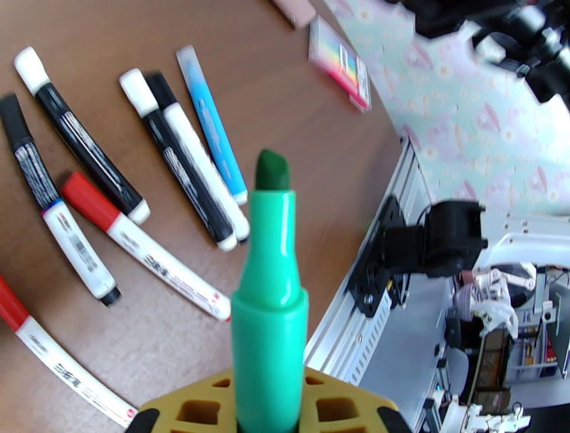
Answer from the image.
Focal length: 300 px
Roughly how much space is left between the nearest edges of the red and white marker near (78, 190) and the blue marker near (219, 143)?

approximately 6.5 cm

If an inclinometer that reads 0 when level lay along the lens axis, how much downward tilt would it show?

approximately 43°

